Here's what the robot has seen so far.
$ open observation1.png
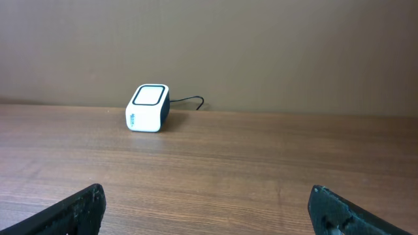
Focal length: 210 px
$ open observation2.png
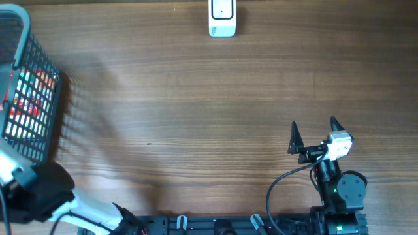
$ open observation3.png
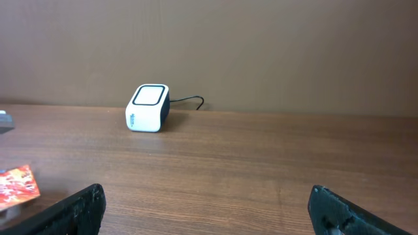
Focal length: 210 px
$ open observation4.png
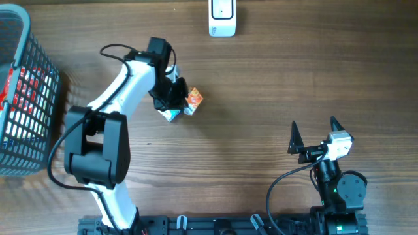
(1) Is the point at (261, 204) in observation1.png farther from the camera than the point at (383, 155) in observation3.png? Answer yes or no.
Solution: no
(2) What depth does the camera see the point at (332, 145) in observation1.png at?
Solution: 45.4 cm
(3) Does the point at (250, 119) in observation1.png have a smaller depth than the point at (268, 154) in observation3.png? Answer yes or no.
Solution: no
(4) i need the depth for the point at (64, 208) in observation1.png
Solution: 6.9 cm
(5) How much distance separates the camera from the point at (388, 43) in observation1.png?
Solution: 49.7 cm
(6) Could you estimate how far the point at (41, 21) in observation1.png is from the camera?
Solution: 60.2 cm
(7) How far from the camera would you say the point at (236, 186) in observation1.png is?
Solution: 35.2 cm
